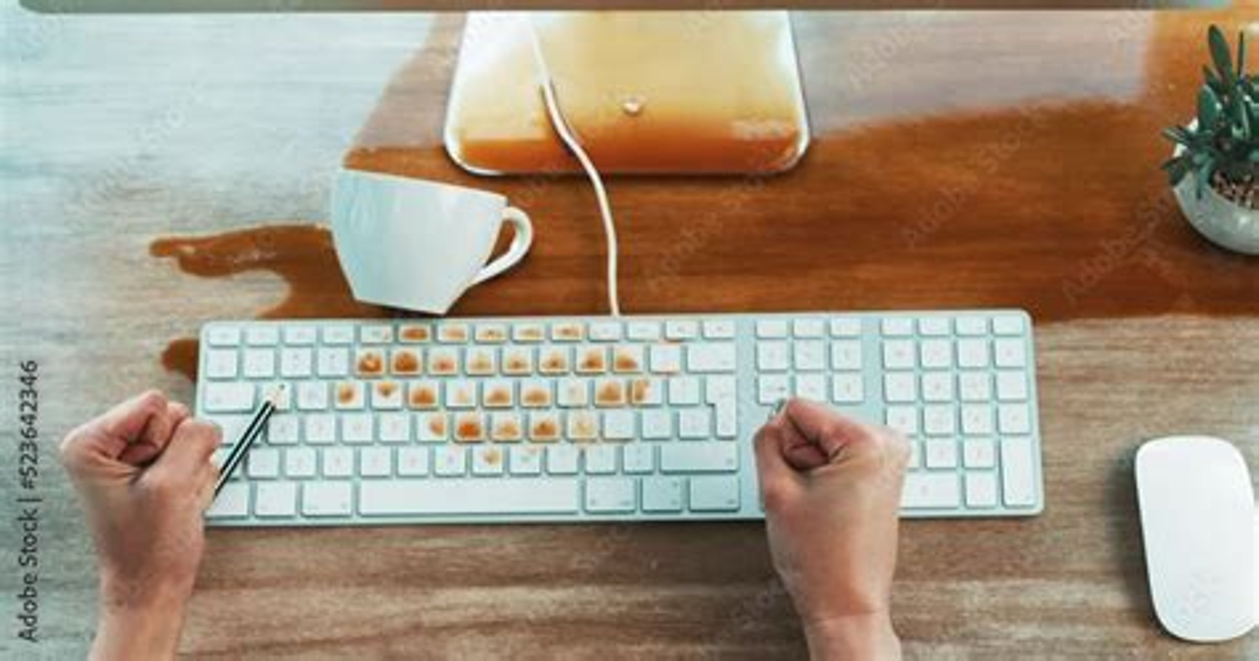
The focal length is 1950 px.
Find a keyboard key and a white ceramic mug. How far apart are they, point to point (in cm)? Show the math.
Keyboard key: pixel (468, 497), depth ~ 99.1 cm
White ceramic mug: pixel (418, 237), depth ~ 98.8 cm
Offset across the image ~ 13.5 cm
Depth offset = 99.1 - 98.8 = 0.3 cm
Straight-line distance = sqrt(offset across the image**2 + depth offset**2) = sqrt(13.5**2 + 0.3**2) = 13.5 cm
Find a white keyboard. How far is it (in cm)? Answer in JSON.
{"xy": [604, 415], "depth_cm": 100.4}
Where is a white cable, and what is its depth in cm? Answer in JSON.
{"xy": [585, 165], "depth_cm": 105.0}
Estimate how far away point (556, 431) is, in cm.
100.0
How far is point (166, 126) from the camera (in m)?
1.069
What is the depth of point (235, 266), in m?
1.043
